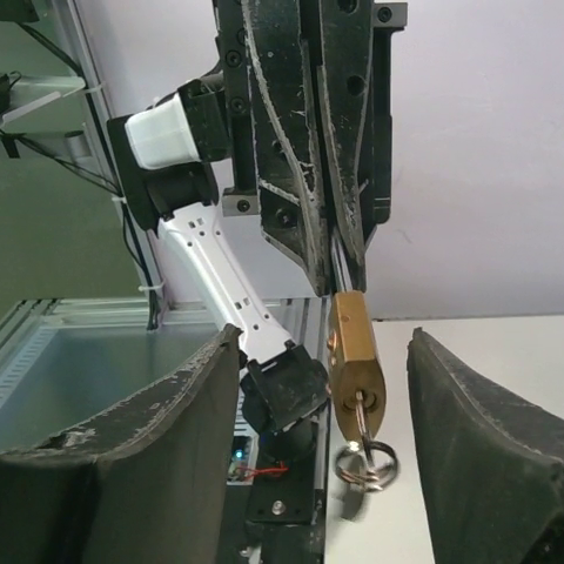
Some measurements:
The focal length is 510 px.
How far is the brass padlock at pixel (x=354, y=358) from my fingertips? 3.4cm
